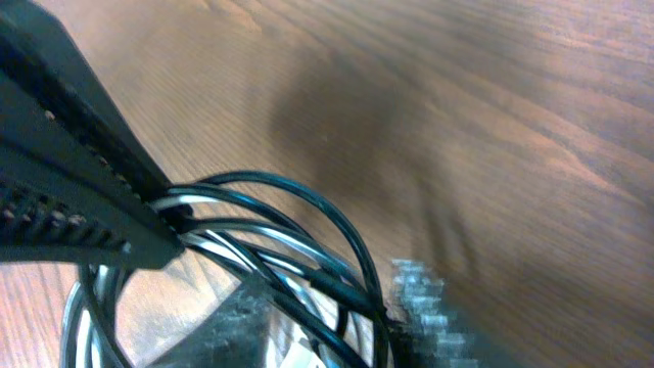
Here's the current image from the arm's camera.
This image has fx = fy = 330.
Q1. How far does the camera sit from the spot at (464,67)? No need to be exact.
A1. 21 cm

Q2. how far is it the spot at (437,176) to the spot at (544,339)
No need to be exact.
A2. 9 cm

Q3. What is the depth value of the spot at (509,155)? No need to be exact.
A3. 18 cm

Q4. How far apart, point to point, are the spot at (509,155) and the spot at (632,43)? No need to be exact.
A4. 9 cm

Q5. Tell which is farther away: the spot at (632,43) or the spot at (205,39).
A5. The spot at (205,39)

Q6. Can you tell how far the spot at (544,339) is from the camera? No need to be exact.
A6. 14 cm

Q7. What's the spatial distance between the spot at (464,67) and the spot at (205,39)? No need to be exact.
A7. 24 cm

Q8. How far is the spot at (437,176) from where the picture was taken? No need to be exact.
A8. 19 cm

